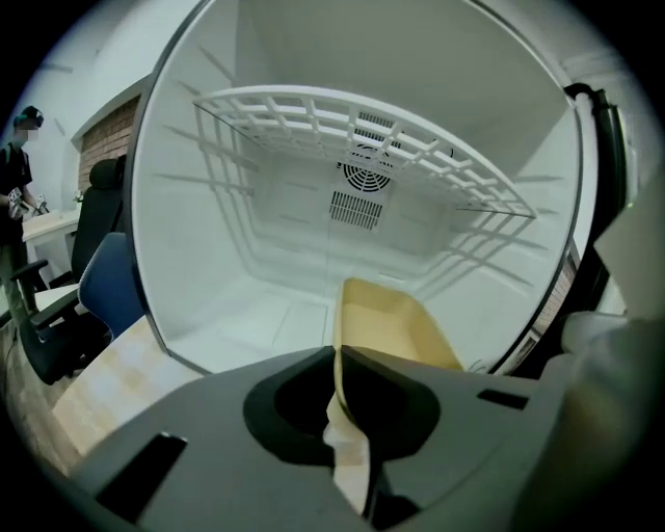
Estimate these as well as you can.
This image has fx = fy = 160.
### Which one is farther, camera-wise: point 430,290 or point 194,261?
point 430,290

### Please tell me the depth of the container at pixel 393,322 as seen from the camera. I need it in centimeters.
19.1

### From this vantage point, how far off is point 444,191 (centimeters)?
19.3

